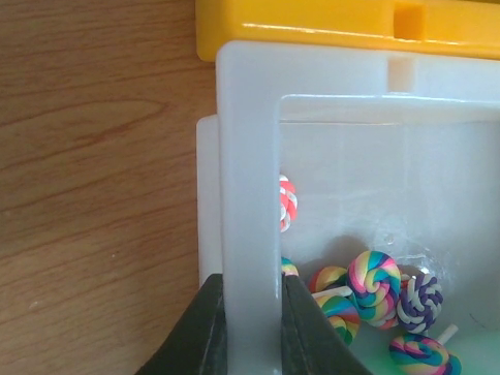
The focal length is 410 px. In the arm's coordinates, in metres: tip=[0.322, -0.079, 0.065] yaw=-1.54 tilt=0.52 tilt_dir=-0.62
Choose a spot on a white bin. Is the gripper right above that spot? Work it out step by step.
White bin: pixel (440, 162)
Going straight down, the gripper lands at: (255, 299)
Gap right in the picture ≈ 0.104 m
Gap up in the picture ≈ 0.029 m
Picture right, in the arm's axes = (cos(yaw), sin(yaw)) = (cos(-1.54), sin(-1.54)) = (0.031, -1.000)
Picture up, in the arm's axes = (-sin(yaw), cos(yaw)) = (1.000, 0.031)
Move = gap right × picture right + gap up × picture up = 0.104 × (0.031, -1.000) + 0.029 × (1.000, 0.031) = (0.032, -0.103) m
New position = tip + move = (0.322, -0.079) + (0.032, -0.103) = (0.354, -0.182) m
Length of the move = √(0.032² + (-0.103)²) = 0.108 m
Lined up (within 0.02 m)? 0.108 ≥ 0.02, so no
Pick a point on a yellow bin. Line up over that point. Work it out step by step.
Yellow bin: pixel (273, 6)
Going straight down, the gripper lands at: (255, 299)
Gap right in the picture ≈ -0.001 m
Gap up in the picture ≈ 0.064 m
Picture right, in the arm's axes = (cos(yaw), sin(yaw)) = (cos(-1.54), sin(-1.54)) = (0.031, -1.000)
Picture up, in the arm's axes = (-sin(yaw), cos(yaw)) = (1.000, 0.031)
Move = gap right × picture right + gap up × picture up = -0.001 × (0.031, -1.000) + 0.064 × (1.000, 0.031) = (0.064, 0.003) m
New position = tip + move = (0.322, -0.079) + (0.064, 0.003) = (0.386, -0.076) m
Length of the move = √(0.064² + 0.003²) = 0.064 m
Already lined up (within 0.02 m)? 0.064 ≥ 0.02, so no
